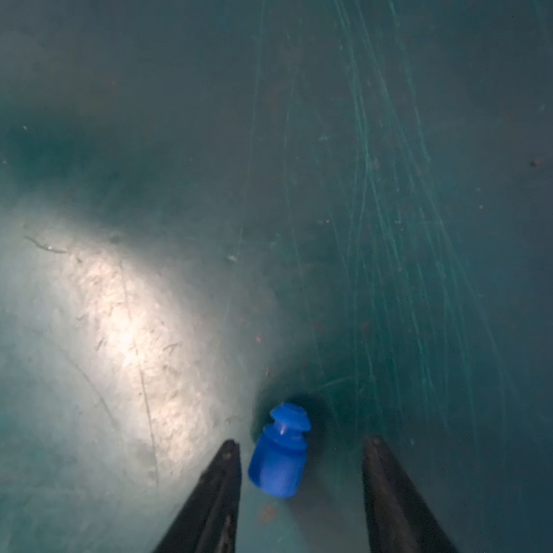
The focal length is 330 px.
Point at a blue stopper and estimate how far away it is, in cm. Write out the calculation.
Position in the image: (276, 467)
Opposite edges: (257, 441), (306, 457)
Apparent size = sqrt((306 - 257)**2 + (457 - 441)**2) = 52 px
Real size ~ 1.5 cm
Depth = focal length * real size / apparent size = 330 * 1.5 / 52 = 9.5 cm
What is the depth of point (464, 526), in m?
0.106
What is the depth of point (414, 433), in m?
0.106
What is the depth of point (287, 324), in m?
0.107
